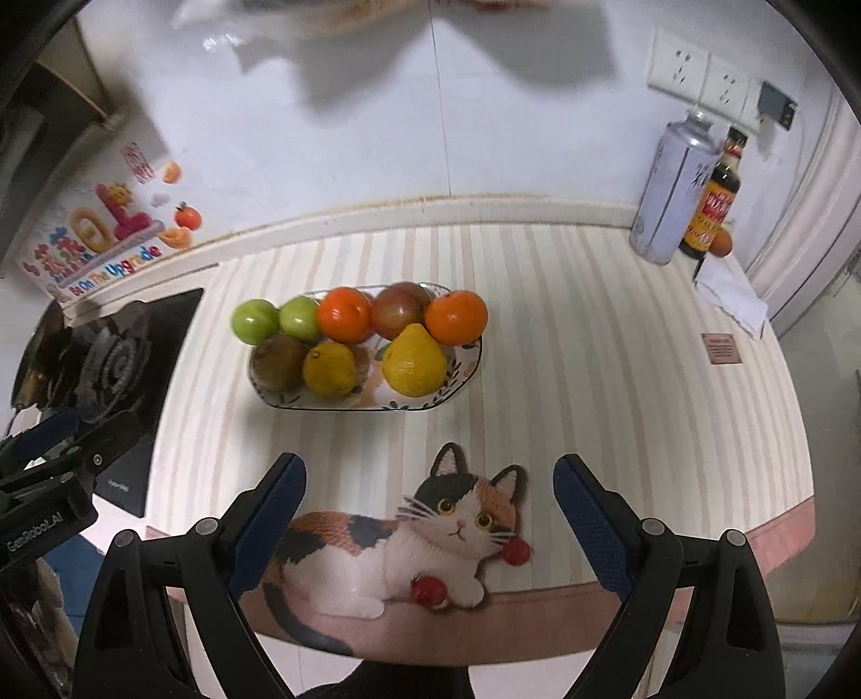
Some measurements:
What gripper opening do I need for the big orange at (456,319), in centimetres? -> 6.1 centimetres
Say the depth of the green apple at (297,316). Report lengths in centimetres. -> 35.4 centimetres
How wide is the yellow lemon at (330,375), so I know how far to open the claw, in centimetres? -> 5.5 centimetres
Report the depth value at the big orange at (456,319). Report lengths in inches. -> 12.1 inches
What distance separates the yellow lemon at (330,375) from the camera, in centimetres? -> 31.3 centimetres
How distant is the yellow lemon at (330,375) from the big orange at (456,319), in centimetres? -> 13.2 centimetres
